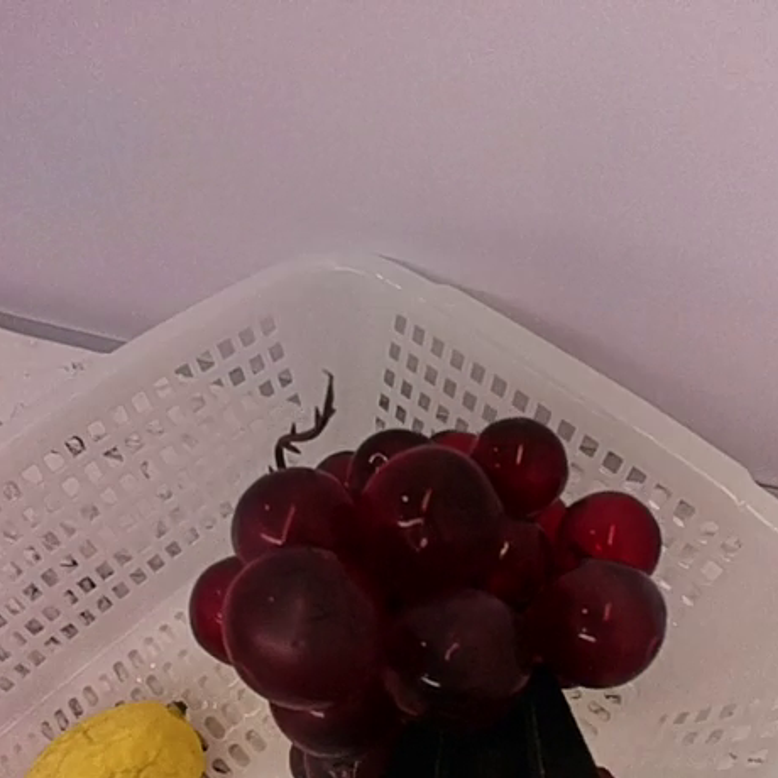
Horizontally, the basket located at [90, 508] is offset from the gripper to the left.
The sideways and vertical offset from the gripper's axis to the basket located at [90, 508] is 14.9 cm to the left and 3.4 cm down.
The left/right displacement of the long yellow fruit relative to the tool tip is 11.3 cm to the left.
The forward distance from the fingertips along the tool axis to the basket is 9.4 cm.
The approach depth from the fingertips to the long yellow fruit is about 1.8 cm.
